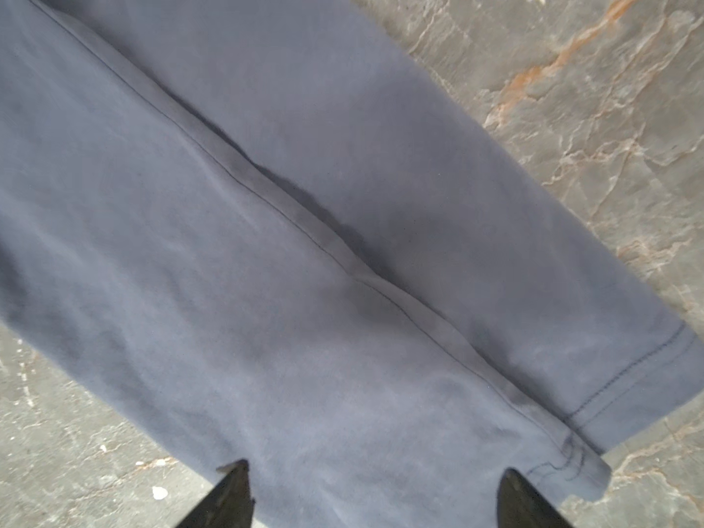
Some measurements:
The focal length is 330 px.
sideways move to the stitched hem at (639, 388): 12.5 centimetres to the right
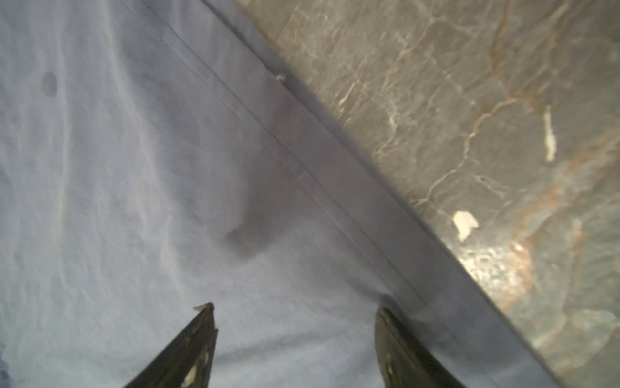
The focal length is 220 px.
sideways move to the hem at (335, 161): 1.7 centimetres to the right
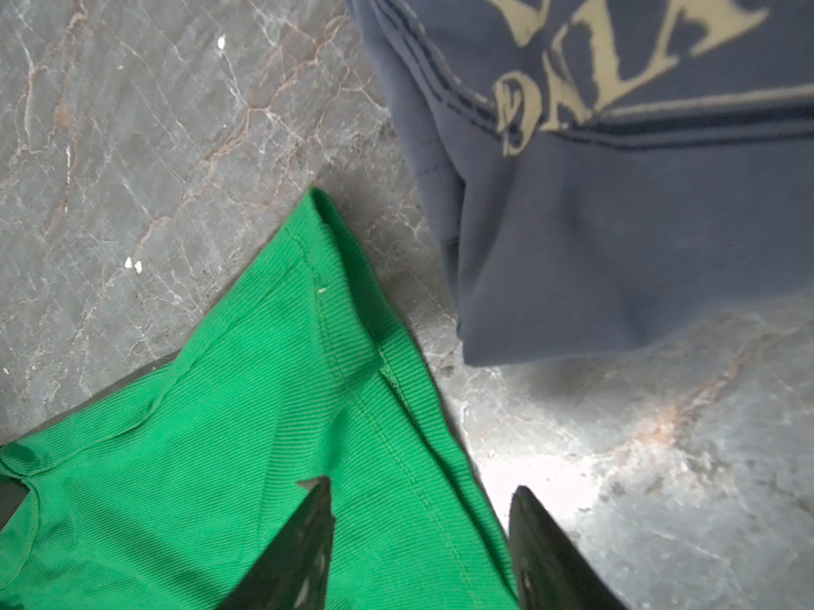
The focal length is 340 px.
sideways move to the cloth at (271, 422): 6.7 centimetres to the left
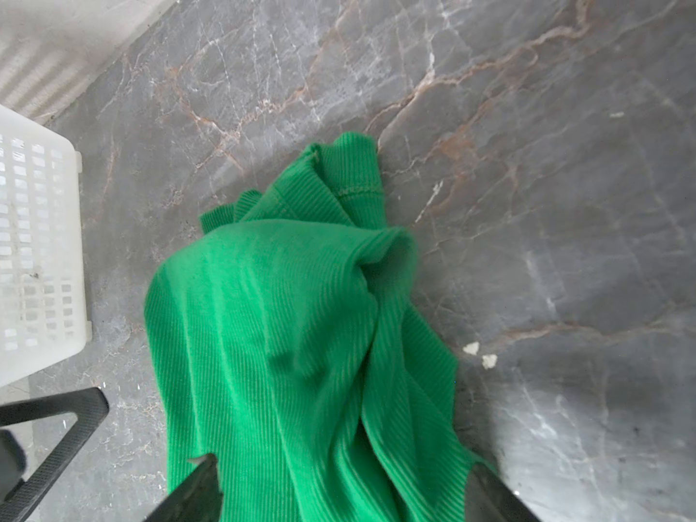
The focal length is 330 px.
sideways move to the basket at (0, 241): 26.8 centimetres to the left
